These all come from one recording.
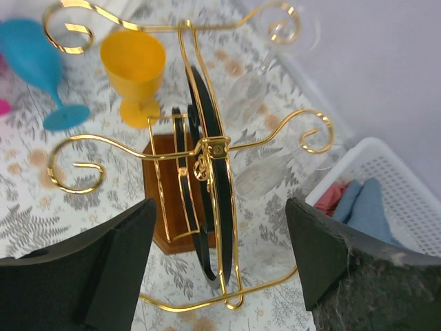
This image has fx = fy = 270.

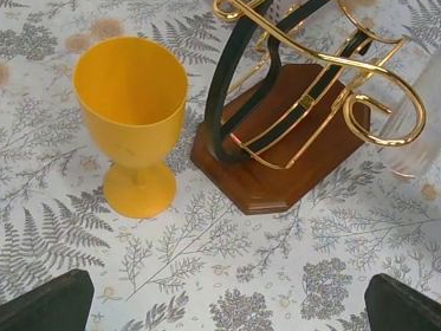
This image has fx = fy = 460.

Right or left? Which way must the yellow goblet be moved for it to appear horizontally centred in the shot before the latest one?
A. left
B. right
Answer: B. right
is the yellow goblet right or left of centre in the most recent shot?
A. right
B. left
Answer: B. left
